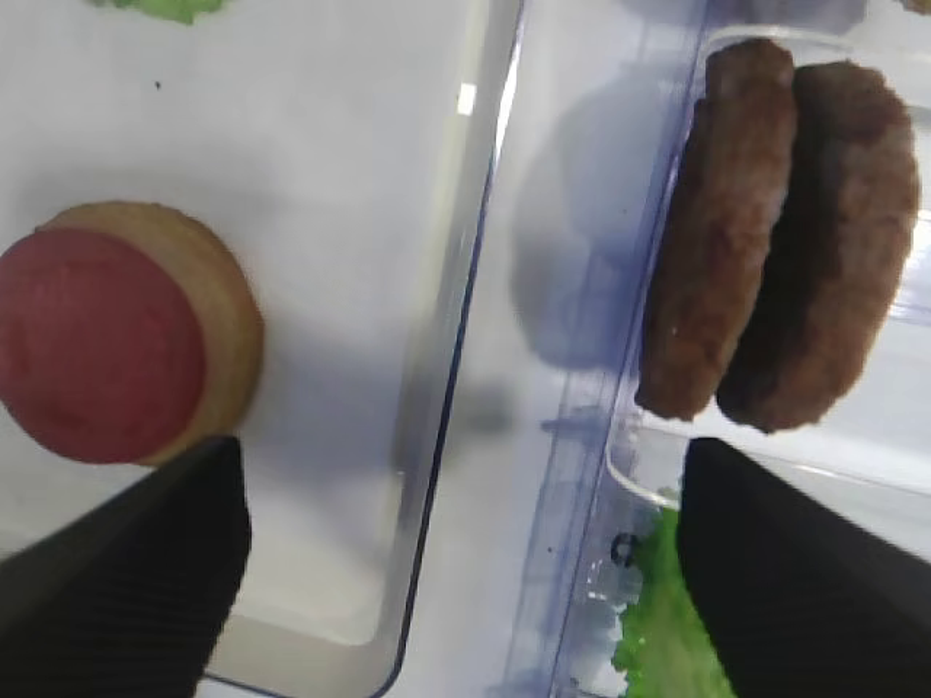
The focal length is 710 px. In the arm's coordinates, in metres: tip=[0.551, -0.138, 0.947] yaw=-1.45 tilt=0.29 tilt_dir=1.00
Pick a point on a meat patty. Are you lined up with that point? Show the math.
Meat patty: pixel (729, 195)
Where the gripper would land: (549, 327)
Offset right in the picture ≈ 0.044 m
Offset up in the picture ≈ 0.047 m
Picture right, in the arm's axes = (cos(yaw), sin(yaw)) = (cos(-1.45), sin(-1.45)) = (0.121, -0.993)
Picture up, in the arm's axes = (-sin(yaw), cos(yaw)) = (0.993, 0.121)
Move = offset right × picture right + offset up × picture up = 0.044 × (0.121, -0.993) + 0.047 × (0.993, 0.121) = (0.052, -0.038) m
Goal = tip + move = (0.551, -0.138) + (0.052, -0.038) = (0.603, -0.176) m
Length of the move = √(0.052² + (-0.038)²) = 0.064 m
Lined up (within 0.02 m)? 0.064 ≥ 0.02, so no
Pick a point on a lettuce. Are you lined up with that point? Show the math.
Lettuce: pixel (666, 655)
Where the gripper would land: (549, 327)
Offset right in the picture ≈ 0.043 m
Offset up in the picture ≈ -0.088 m
Picture right, in the arm's axes = (cos(yaw), sin(yaw)) = (cos(-1.45), sin(-1.45)) = (0.121, -0.993)
Picture up, in the arm's axes = (-sin(yaw), cos(yaw)) = (0.993, 0.121)
Move = offset right × picture right + offset up × picture up = 0.043 × (0.121, -0.993) + (-0.088) × (0.993, 0.121) = (-0.082, -0.053) m
Goal = tip + move = (0.551, -0.138) + (-0.082, -0.053) = (0.469, -0.191) m
Length of the move = √((-0.082)² + (-0.053)²) = 0.098 m
Lined up (within 0.02 m)? 0.098 ≥ 0.02, so no
